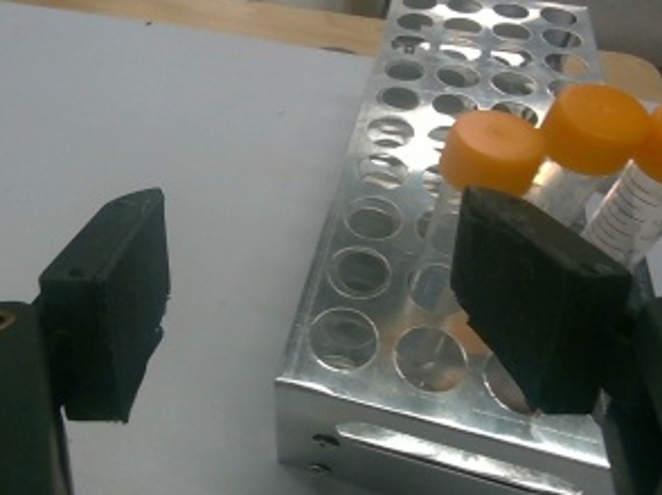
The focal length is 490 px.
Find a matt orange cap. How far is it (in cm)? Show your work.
Position in the image: (597, 122)
Opposite edges: (552, 105), (634, 152)
Size in pixels = √((634 - 552)² + (152 - 105)²) = 95 px
Physical size ≈ 2.0 cm
Depth = focal length · physical size / size in pixels = 490 · 2.0 / 95 = 10.3 cm
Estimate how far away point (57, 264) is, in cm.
7.4
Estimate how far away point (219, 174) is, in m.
0.283
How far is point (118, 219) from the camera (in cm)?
8.8
